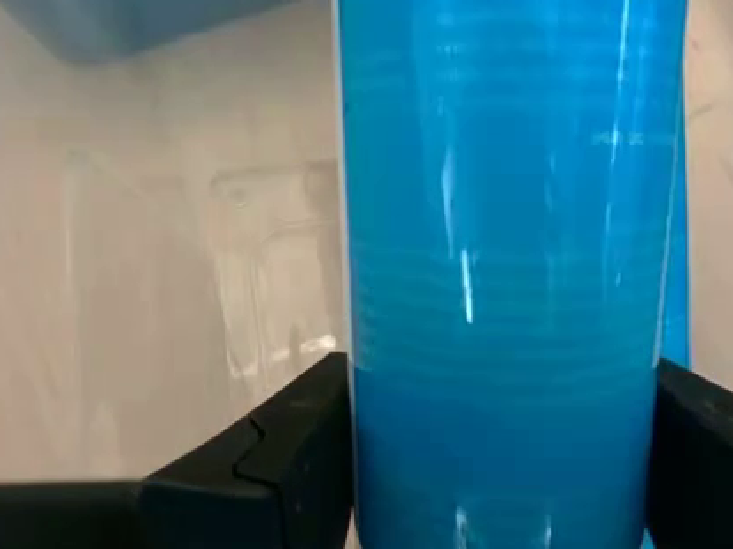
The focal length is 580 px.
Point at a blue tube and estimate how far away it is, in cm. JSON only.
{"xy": [510, 45], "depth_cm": 6.2}
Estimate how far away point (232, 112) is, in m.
0.226
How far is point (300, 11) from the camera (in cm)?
24.4
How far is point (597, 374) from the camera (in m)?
0.070
